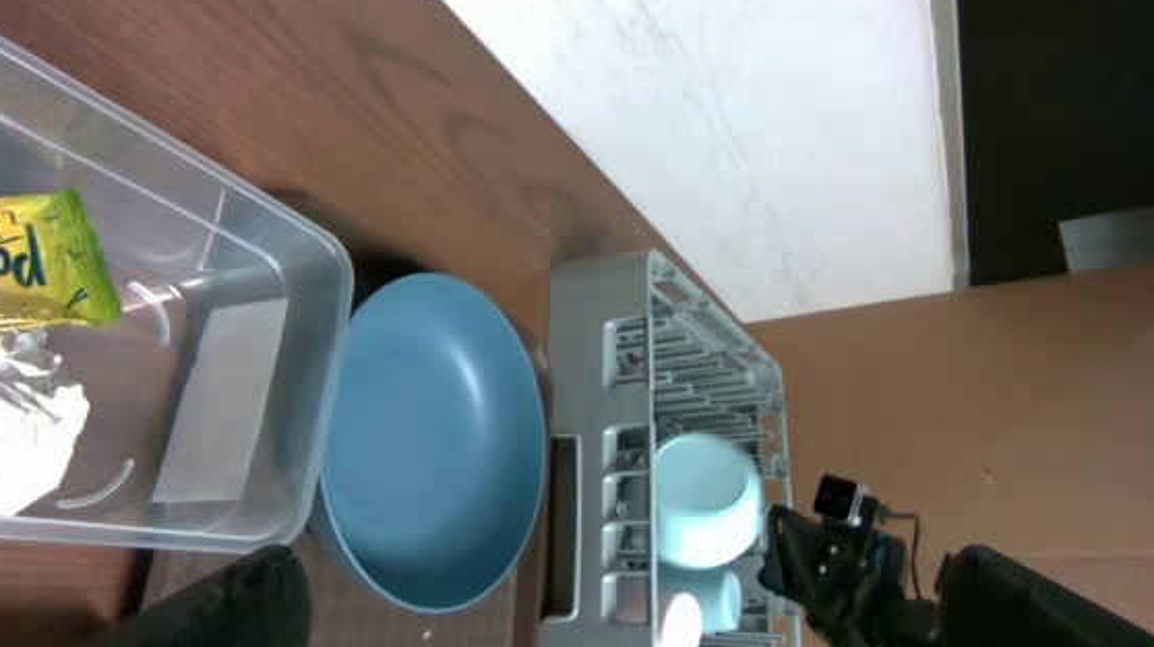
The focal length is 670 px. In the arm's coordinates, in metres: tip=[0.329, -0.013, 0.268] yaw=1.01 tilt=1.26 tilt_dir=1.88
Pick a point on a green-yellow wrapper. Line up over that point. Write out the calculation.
Green-yellow wrapper: pixel (29, 263)
Going straight down, the gripper lands: left of the picture
Error right in the picture ≈ 0.004 m
Error up in the picture ≈ 0.103 m
Picture right, in the arm's axes = (cos(yaw), sin(yaw)) = (cos(1.01), sin(1.01)) = (0.532, 0.847)
Picture up, in the arm's axes = (-sin(yaw), cos(yaw)) = (-0.847, 0.532)
Move = error right · picture right + error up · picture up = 0.004 · (0.532, 0.847) + 0.103 · (-0.847, 0.532) = (-0.085, 0.058) m
Target = tip + move = (0.329, -0.013) + (-0.085, 0.058) = (0.244, 0.045) m
Distance to move = √((-0.085)² + 0.058²) = 0.103 m
Lined up before moving (within 0.02 m)? 0.103 ≥ 0.02, so no
